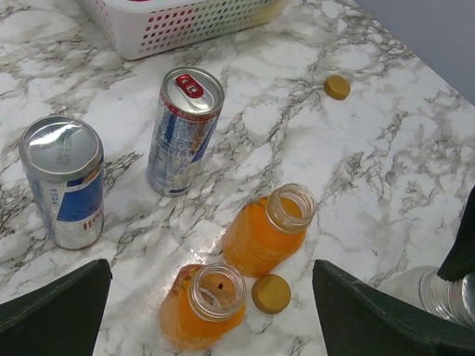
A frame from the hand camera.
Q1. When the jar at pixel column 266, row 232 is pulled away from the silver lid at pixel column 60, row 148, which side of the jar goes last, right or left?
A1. Left.

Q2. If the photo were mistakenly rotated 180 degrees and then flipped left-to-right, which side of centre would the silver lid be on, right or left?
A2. Left.

